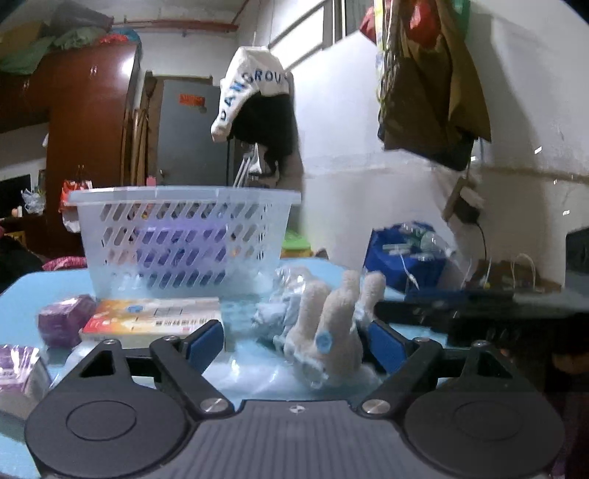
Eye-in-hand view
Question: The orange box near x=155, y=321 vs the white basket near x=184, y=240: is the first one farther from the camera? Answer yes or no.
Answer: No.

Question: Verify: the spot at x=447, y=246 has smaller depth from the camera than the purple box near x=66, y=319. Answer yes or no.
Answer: No.

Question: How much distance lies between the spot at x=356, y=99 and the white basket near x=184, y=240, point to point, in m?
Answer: It's about 1.016 meters.

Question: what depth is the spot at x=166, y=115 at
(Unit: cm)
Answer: I'd say 219.5 centimeters.

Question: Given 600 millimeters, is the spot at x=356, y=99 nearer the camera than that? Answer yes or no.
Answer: No.

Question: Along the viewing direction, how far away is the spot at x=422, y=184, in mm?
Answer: Close to 761 millimeters.

